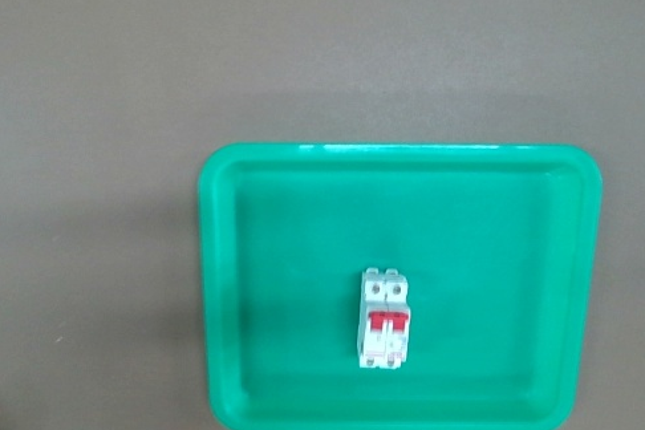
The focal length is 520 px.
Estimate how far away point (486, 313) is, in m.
0.47
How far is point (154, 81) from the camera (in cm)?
42.9
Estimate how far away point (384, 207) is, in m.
0.45
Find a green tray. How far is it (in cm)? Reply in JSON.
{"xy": [489, 227], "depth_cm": 45.3}
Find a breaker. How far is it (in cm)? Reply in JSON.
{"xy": [385, 313], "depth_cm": 40.4}
